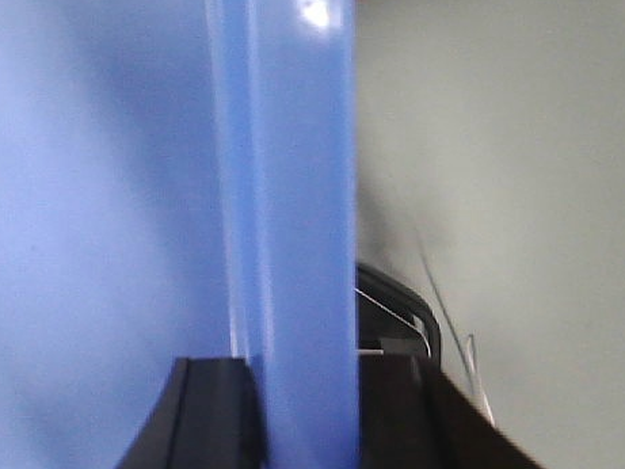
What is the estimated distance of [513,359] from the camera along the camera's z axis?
3.346 feet

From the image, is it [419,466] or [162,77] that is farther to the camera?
[162,77]

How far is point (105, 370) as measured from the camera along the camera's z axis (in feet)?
0.583

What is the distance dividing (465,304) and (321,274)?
3.219ft

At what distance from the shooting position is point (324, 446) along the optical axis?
9.3 cm

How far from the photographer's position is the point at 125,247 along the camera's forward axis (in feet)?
0.522

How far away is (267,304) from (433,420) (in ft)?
0.091

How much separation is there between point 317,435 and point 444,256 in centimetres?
94.8

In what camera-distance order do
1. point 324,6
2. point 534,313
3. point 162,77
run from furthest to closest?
point 534,313 → point 162,77 → point 324,6

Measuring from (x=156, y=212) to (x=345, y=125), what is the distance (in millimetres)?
86

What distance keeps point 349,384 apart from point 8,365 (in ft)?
0.352

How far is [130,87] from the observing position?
154 mm

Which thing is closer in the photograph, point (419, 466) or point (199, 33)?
point (419, 466)

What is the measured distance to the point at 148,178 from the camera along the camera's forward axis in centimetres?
15.8

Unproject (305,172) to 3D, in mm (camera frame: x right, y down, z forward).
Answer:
(-1, -8, 91)

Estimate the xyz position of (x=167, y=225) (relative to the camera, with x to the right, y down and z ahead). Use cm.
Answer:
(-3.7, -0.2, 17.0)

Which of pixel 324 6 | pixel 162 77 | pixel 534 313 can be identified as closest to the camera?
pixel 324 6

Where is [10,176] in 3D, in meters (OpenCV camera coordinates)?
(-0.068, -0.013, 0.149)

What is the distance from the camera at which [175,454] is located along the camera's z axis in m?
0.086

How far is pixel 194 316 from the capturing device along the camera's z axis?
7.57 inches

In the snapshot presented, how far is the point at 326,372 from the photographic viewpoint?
94 mm

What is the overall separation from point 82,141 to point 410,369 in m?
0.088

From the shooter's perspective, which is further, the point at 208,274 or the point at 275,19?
the point at 208,274
